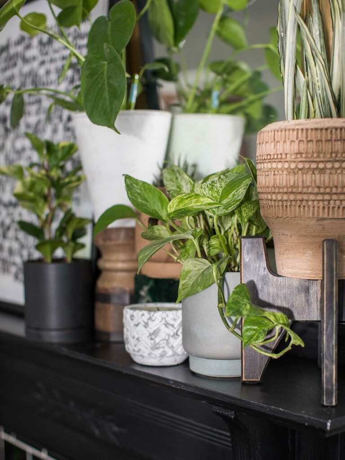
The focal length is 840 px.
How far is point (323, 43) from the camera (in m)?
1.023
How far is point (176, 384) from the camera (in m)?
1.139
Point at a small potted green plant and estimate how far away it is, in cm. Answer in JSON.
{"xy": [208, 261], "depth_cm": 111.2}
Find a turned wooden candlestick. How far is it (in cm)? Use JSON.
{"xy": [114, 281], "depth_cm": 139.1}
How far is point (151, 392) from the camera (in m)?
1.332
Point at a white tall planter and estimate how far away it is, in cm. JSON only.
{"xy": [121, 155], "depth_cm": 130.5}
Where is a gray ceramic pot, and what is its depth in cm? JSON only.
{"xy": [210, 333], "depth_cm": 112.0}
